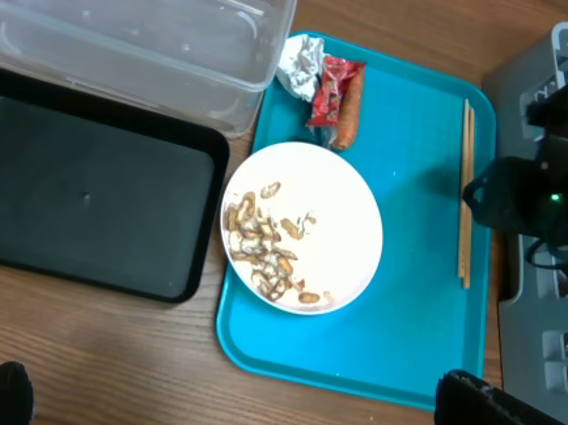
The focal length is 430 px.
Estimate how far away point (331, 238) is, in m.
0.47
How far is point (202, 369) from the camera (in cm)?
42.6
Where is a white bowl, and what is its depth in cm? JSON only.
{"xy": [326, 190], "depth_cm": 47.7}
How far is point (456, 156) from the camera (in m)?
0.54
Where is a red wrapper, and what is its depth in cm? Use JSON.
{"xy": [340, 69], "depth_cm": 50.2}
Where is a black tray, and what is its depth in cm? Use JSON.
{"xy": [70, 183], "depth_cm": 44.1}
